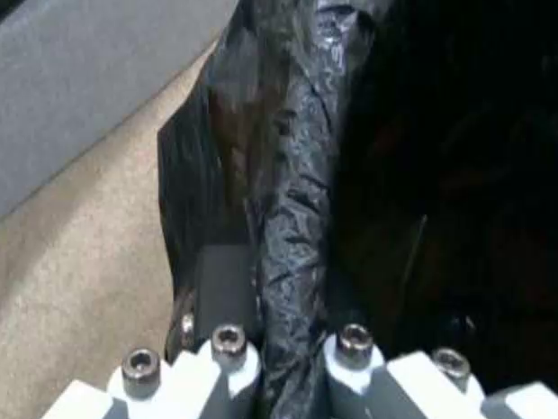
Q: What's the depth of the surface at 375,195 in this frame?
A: About 8.2 in.
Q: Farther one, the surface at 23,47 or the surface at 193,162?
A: The surface at 23,47.
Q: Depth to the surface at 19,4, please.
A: About 16.6 in.
